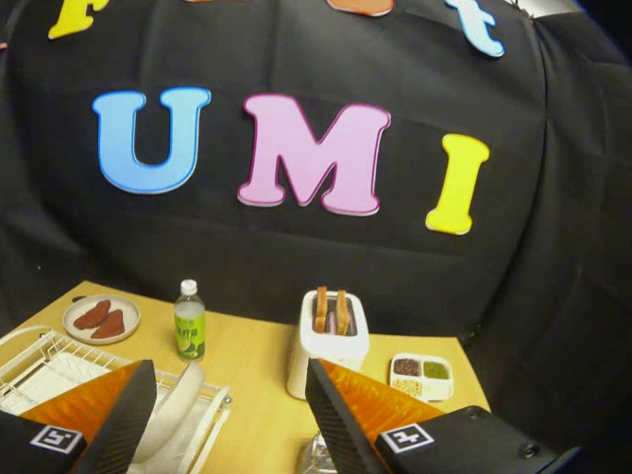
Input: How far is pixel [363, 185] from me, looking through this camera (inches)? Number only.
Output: 29.7
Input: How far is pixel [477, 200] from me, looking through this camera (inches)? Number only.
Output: 32.3
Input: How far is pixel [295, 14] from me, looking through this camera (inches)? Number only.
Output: 23.1
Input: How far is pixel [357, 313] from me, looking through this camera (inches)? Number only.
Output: 23.3
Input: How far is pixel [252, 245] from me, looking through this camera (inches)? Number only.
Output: 30.3
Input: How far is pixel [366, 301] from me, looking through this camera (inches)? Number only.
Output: 34.4
